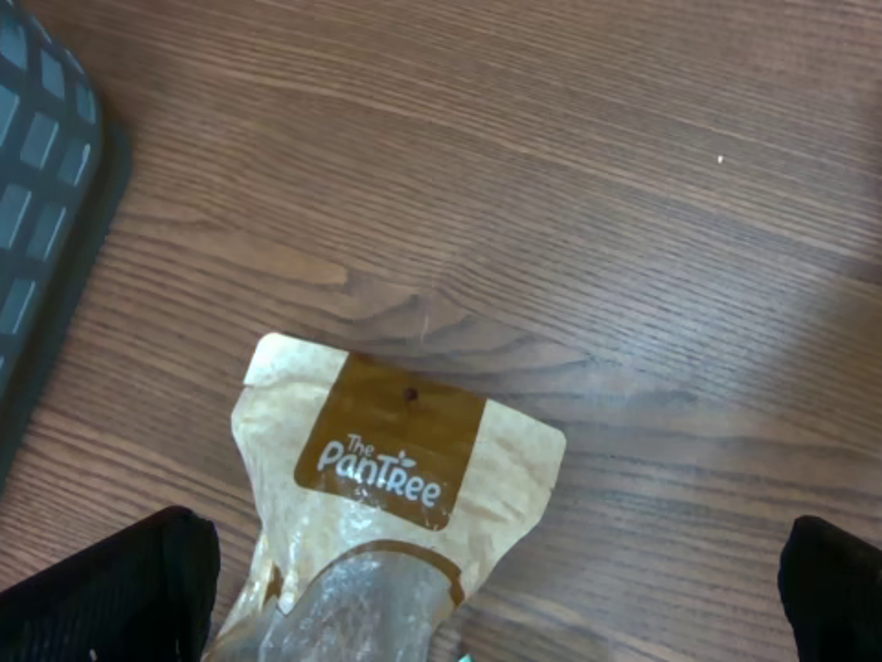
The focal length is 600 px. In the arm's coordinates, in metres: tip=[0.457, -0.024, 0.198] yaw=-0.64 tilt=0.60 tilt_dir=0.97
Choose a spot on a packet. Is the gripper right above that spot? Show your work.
Packet: pixel (403, 469)
Spot straight below the gripper: (500, 464)
Offset right in the image ≈ -0.040 m
Offset up in the image ≈ -0.001 m
Image right, in the arm's axes = (cos(yaw), sin(yaw)) = (cos(-0.64), sin(-0.64)) = (0.802, -0.597)
Image up, in the arm's axes = (-sin(yaw), cos(yaw)) = (0.597, 0.802)
Move = offset right × image right + offset up × image up = -0.040 × (0.802, -0.597) + (-0.001) × (0.597, 0.802) = (-0.033, 0.023) m
Goal = tip + move = (0.457, -0.024) + (-0.033, 0.023) = (0.424, -0.001) m
Length of the move = √((-0.033)² + 0.023²) = 0.040 m
Lined up (within 0.02 m)? 0.040 ≥ 0.02, so no
